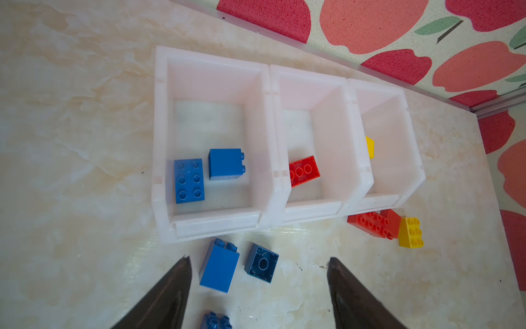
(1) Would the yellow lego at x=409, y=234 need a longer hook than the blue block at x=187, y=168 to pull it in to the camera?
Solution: yes
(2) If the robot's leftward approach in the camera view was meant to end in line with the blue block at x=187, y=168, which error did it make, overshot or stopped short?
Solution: stopped short
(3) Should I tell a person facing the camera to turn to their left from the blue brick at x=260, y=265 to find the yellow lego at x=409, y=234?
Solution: yes
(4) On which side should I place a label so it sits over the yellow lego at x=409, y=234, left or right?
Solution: right
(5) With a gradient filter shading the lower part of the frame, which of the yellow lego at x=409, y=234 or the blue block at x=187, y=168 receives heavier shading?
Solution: the yellow lego
